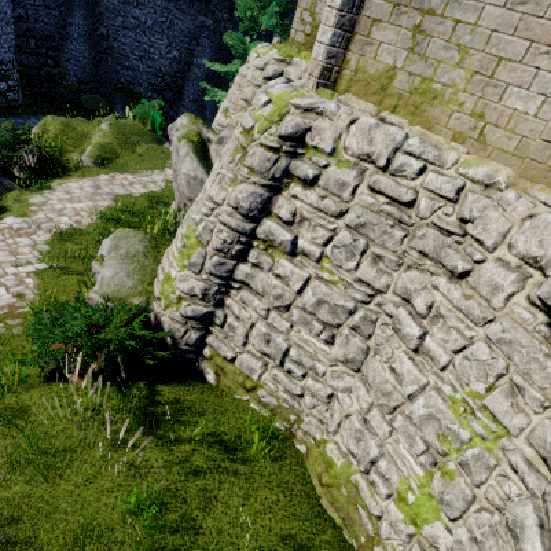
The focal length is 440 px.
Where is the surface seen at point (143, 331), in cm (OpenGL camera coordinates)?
(-209, -91, -671)

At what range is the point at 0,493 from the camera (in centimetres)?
454

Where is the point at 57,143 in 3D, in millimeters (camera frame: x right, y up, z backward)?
(-8241, 4849, -16624)

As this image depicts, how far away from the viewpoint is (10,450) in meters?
5.03

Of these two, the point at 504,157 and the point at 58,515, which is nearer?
the point at 58,515

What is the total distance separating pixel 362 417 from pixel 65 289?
6.48 metres

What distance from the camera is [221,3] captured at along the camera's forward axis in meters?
27.6

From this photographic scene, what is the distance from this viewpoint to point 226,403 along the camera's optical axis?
6.81 m

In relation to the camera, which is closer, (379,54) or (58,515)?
(58,515)

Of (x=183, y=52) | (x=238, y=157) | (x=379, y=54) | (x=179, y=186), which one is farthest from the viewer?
(x=183, y=52)

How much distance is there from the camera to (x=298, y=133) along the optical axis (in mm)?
6044

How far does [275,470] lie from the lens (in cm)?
598

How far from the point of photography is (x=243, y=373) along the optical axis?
6.96 m

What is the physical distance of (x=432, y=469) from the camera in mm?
4806

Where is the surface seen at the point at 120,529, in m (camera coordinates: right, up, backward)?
(-1.80, -2.95, -4.62)

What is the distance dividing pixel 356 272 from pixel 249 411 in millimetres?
2761

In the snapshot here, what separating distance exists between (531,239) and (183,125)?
727cm

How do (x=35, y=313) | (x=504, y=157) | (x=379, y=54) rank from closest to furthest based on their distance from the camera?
(x=504, y=157)
(x=379, y=54)
(x=35, y=313)

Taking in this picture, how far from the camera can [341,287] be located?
6001 millimetres

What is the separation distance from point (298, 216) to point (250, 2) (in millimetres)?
20957

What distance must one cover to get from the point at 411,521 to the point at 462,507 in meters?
0.71

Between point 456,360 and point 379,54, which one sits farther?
point 379,54

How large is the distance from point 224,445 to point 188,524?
4.22 feet
